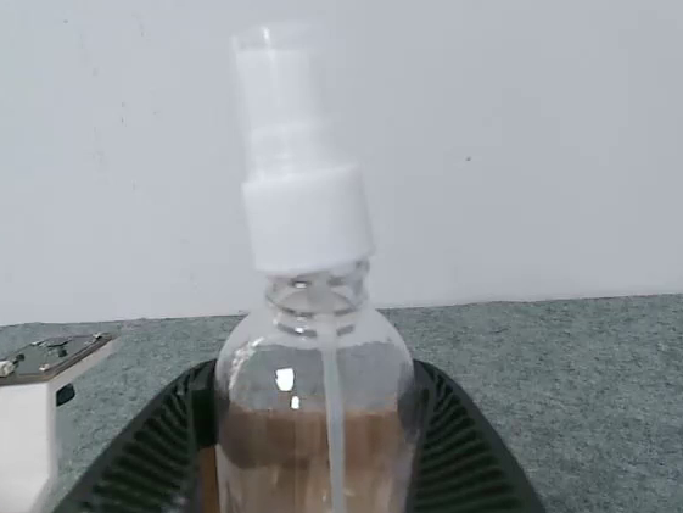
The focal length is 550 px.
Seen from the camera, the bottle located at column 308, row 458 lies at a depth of 12 cm.
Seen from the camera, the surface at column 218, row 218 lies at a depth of 56 cm.
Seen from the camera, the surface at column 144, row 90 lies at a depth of 50 cm.
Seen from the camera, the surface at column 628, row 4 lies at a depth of 44 cm.
